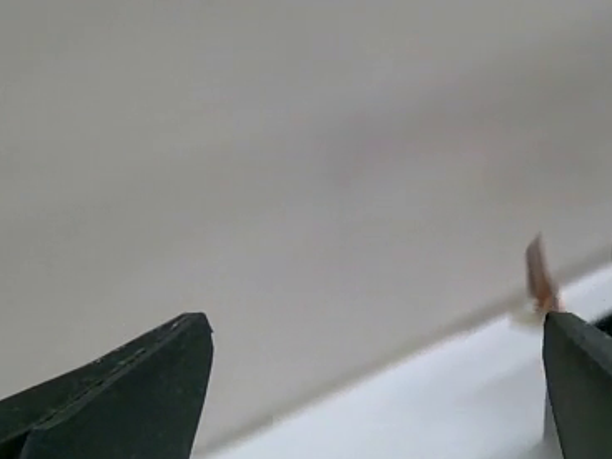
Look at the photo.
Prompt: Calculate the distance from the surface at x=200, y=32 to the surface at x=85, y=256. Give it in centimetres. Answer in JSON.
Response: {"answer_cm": 18.1}

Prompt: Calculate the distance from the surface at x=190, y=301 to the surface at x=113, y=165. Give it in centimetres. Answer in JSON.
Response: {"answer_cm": 13.2}

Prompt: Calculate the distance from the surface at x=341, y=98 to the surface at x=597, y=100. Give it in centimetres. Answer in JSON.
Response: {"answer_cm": 29.0}

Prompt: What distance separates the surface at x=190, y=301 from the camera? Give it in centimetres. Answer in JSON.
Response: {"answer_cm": 54.8}

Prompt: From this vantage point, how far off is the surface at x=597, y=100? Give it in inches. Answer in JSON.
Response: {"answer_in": 24.9}

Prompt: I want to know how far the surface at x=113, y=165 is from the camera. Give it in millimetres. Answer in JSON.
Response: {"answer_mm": 475}

